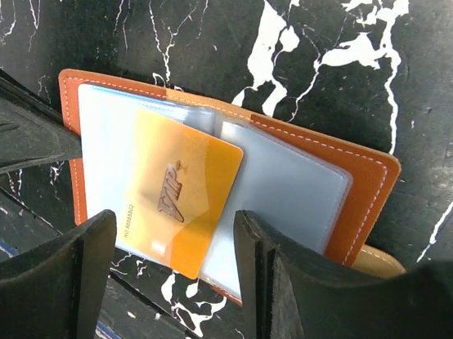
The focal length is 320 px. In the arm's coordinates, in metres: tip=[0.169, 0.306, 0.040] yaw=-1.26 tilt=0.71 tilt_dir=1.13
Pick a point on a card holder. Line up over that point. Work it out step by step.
Card holder: at (374, 170)
Where the gripper would land: (186, 206)
Offset right in the picture ≈ 0.075 m
Offset up in the picture ≈ 0.034 m
Picture right, in the arm's axes = (cos(yaw), sin(yaw)) = (cos(-1.26), sin(-1.26)) = (0.306, -0.952)
Picture up, in the arm's axes = (-sin(yaw), cos(yaw)) = (0.952, 0.306)
Move = offset right × picture right + offset up × picture up = 0.075 × (0.306, -0.952) + 0.034 × (0.952, 0.306) = (0.055, -0.061) m
New position = tip + move = (0.169, 0.306) + (0.055, -0.061) = (0.224, 0.245) m
Length of the move = √(0.055² + (-0.061)²) = 0.082 m
Lined up before moving (within 0.02 m)? 0.082 ≥ 0.02, so no
